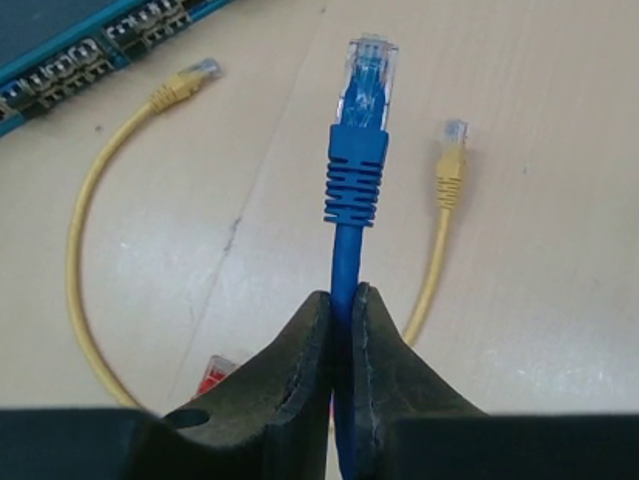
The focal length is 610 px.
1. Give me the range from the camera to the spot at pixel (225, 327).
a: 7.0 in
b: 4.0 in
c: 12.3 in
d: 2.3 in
c
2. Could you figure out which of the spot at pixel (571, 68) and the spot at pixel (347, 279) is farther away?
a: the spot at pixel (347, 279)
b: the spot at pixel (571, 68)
b
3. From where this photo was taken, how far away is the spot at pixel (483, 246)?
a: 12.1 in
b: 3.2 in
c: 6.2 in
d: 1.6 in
a
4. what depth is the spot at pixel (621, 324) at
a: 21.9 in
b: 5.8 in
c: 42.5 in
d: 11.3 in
d
